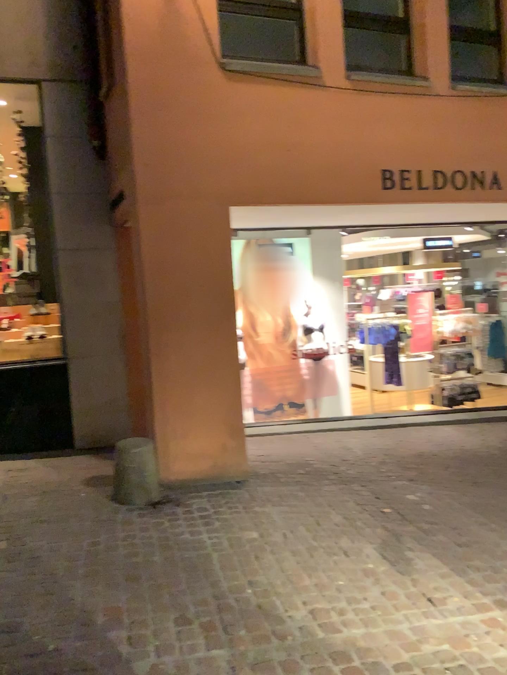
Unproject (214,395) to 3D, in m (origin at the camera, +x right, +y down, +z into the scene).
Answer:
(-0.30, 0.52, 4.42)

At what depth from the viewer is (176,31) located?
418 cm

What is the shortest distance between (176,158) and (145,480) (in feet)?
7.83

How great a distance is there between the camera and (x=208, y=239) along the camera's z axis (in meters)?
4.35

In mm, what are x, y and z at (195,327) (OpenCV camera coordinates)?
(-442, -24, 4340)

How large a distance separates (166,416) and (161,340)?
0.59 metres

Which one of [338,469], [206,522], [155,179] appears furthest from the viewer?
[338,469]

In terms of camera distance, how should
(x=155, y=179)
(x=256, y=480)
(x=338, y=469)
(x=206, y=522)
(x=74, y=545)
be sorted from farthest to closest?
(x=338, y=469)
(x=256, y=480)
(x=155, y=179)
(x=206, y=522)
(x=74, y=545)

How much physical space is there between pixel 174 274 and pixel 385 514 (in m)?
2.30

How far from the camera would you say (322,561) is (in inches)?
124

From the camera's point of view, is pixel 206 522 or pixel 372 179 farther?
pixel 372 179

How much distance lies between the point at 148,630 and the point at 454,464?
11.2 feet

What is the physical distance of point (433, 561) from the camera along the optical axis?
3.17 metres

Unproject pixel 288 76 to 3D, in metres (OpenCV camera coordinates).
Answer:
(0.29, -2.04, 4.50)

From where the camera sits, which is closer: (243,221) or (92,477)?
(92,477)

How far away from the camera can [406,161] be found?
16.2 feet

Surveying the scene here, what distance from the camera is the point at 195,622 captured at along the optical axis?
2.53 metres

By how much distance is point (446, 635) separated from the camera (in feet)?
8.19

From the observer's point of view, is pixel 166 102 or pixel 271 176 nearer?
pixel 166 102

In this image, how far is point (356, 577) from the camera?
9.75 ft

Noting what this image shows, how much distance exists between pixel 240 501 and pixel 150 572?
3.77ft

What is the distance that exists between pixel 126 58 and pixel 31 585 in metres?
3.50

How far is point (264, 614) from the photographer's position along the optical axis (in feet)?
8.59
